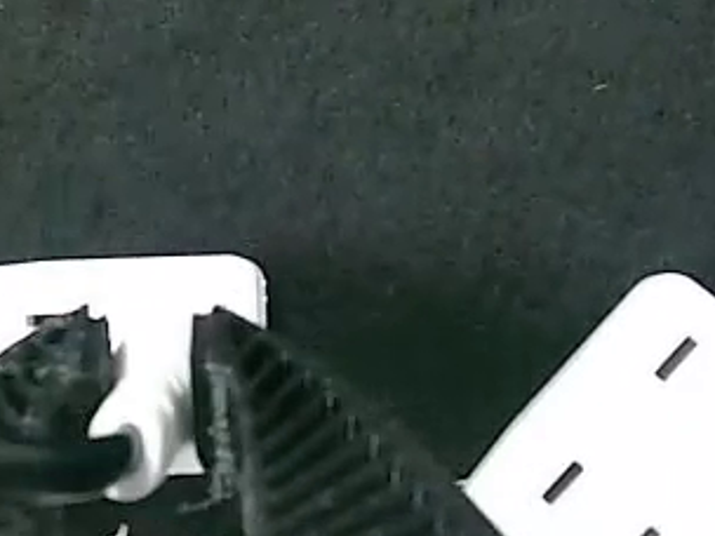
(1) Can you tell me which is farther away, the spot at (x=19, y=447) or the spot at (x=123, y=45)?
(A) the spot at (x=123, y=45)
(B) the spot at (x=19, y=447)
Solution: (A)
(2) I'd like the distance from the camera to the spot at (x=71, y=67).
(A) 16.9 centimetres
(B) 11.4 centimetres
Solution: (A)
(3) The spot at (x=363, y=224) is how far from the camera?
(A) 8.0 centimetres
(B) 5.5 centimetres
(C) 11.6 centimetres
(D) 16.8 centimetres
Solution: (D)
(4) What is the distance between the camera and the spot at (x=38, y=137)?
(A) 10.4 centimetres
(B) 16.9 centimetres
Solution: (B)
(5) depth from camera for the spot at (x=203, y=48)
(A) 8.7 centimetres
(B) 16.9 centimetres
(C) 2.3 centimetres
(D) 4.5 centimetres
Solution: (B)
